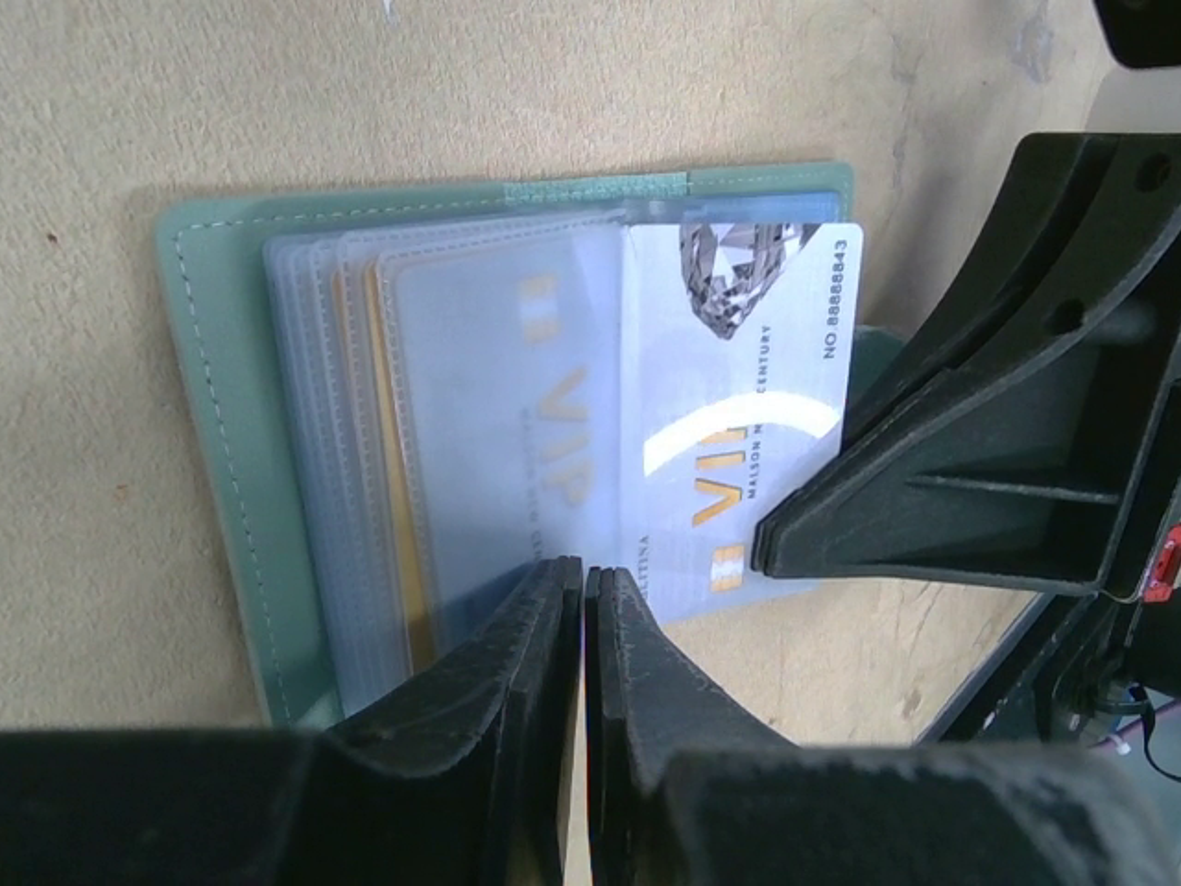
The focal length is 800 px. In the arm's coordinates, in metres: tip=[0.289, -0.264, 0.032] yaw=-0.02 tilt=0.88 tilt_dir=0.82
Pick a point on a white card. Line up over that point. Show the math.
White card: pixel (744, 379)
Spot straight below the gripper: (583, 578)
Error right in the picture ~ 0.039 m
Error up in the picture ~ 0.034 m
Picture right, in the arm's axes = (cos(yaw), sin(yaw)) = (cos(-0.02), sin(-0.02)) = (1.000, -0.020)
Picture up, in the arm's axes = (-sin(yaw), cos(yaw)) = (0.020, 1.000)
Move = error right * picture right + error up * picture up = 0.039 * (1.000, -0.020) + 0.034 * (0.020, 1.000) = (0.040, 0.033) m
New position = tip + move = (0.289, -0.264) + (0.040, 0.033) = (0.329, -0.231) m
Distance to move = sqrt(0.040**2 + 0.033**2) = 0.052 m
Lined up to begin with (within 0.02 m)? 0.052 >= 0.02, so no
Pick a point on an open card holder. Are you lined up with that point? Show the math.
Open card holder: pixel (209, 407)
Spot straight below the gripper: (583, 578)
Error right in the picture ~ -0.056 m
Error up in the picture ~ 0.035 m
Picture right, in the arm's axes = (cos(yaw), sin(yaw)) = (cos(-0.02), sin(-0.02)) = (1.000, -0.020)
Picture up, in the arm's axes = (-sin(yaw), cos(yaw)) = (0.020, 1.000)
Move = error right * picture right + error up * picture up = -0.056 * (1.000, -0.020) + 0.035 * (0.020, 1.000) = (-0.055, 0.036) m
New position = tip + move = (0.289, -0.264) + (-0.055, 0.036) = (0.234, -0.228) m
Distance to move = sqrt((-0.055)**2 + 0.036**2) = 0.066 m
Lined up (within 0.02 m)? 0.066 >= 0.02, so no
